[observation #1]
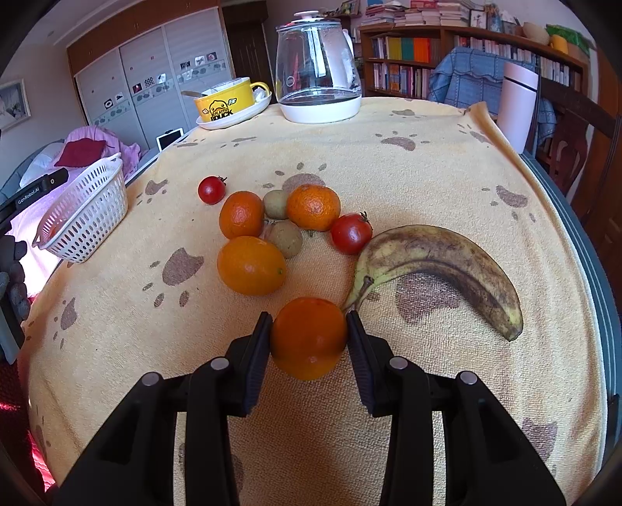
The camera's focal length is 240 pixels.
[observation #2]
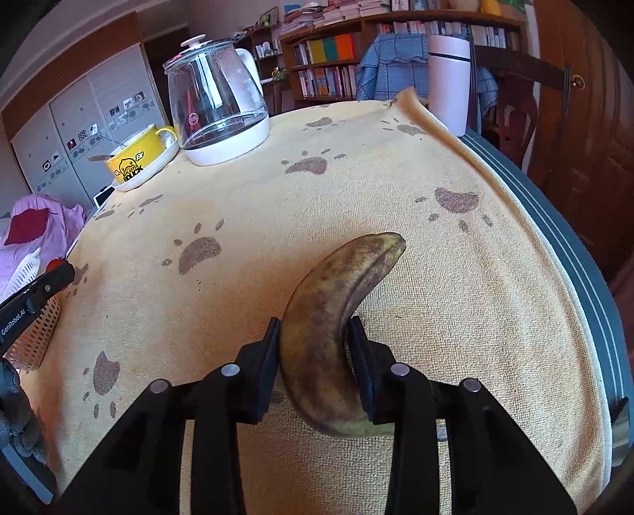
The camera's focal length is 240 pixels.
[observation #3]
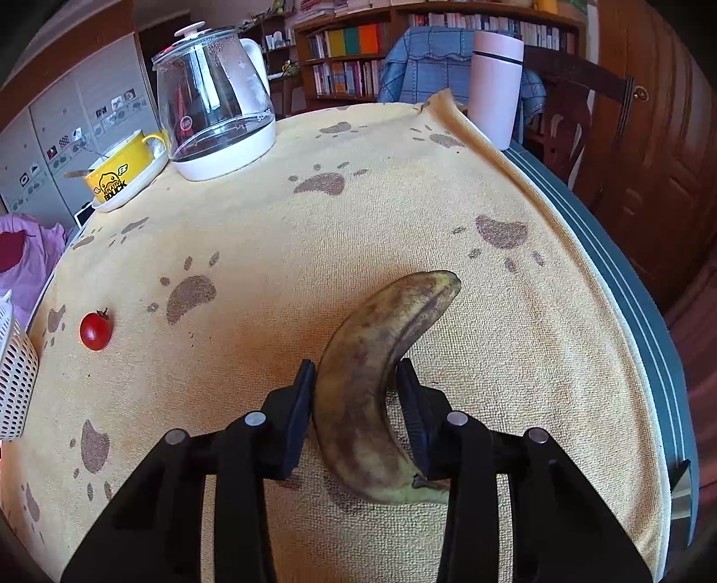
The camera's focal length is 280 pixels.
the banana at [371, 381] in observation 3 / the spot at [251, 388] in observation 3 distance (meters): 0.07
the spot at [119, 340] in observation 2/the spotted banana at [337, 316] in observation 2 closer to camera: spotted banana at [337, 316] in observation 2
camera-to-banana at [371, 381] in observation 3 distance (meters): 0.10
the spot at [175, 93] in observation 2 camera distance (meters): 0.26
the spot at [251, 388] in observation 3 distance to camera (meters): 0.13
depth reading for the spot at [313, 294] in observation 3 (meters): 0.16
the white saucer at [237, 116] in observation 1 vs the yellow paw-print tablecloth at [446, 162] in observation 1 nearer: yellow paw-print tablecloth
